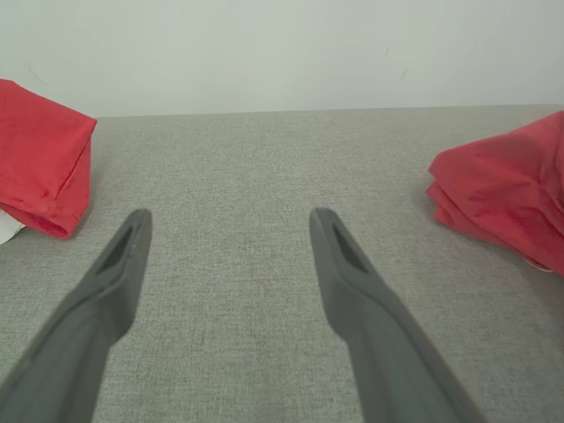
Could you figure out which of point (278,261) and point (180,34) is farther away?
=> Point (180,34).
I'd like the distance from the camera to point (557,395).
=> 7.8 in.
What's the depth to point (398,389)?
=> 2.6 in.
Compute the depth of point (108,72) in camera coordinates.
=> 23.0 in.
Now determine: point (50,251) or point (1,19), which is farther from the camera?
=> Point (1,19).
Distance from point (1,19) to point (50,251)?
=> 19.4 in.
